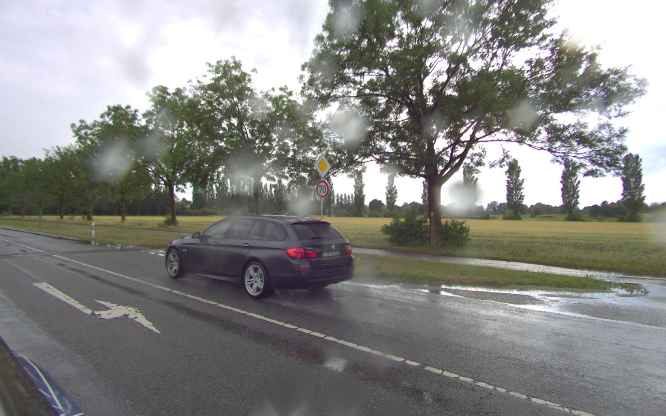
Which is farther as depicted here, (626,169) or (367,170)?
(367,170)

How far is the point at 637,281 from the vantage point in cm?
918

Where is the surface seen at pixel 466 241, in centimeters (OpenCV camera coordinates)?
(600, 144, 1623)

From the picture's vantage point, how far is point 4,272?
348 inches

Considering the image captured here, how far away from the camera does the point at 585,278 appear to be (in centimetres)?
896

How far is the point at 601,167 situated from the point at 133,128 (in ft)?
122

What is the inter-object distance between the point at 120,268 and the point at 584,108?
14.7 m

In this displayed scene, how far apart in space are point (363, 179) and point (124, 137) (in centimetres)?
2074

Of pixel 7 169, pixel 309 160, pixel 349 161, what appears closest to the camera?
pixel 349 161

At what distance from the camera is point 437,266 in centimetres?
1114

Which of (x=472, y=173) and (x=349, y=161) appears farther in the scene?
(x=472, y=173)

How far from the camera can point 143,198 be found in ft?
150

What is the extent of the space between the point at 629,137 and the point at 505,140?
4.37 m

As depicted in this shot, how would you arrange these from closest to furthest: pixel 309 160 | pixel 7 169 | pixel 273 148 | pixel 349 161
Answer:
pixel 349 161 < pixel 309 160 < pixel 273 148 < pixel 7 169

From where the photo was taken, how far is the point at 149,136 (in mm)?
34303

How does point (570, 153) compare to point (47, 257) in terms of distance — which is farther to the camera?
point (570, 153)

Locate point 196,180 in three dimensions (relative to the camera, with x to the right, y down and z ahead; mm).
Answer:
(-9930, -1971, 26136)

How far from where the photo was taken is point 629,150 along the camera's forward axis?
13.4 meters

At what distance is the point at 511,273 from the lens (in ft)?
31.1

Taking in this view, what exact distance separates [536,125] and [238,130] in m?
19.9

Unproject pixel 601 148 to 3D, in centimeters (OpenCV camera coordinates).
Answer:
(1117, -240, 1498)

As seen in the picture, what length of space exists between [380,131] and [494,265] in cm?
903

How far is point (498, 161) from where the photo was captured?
19.7 meters
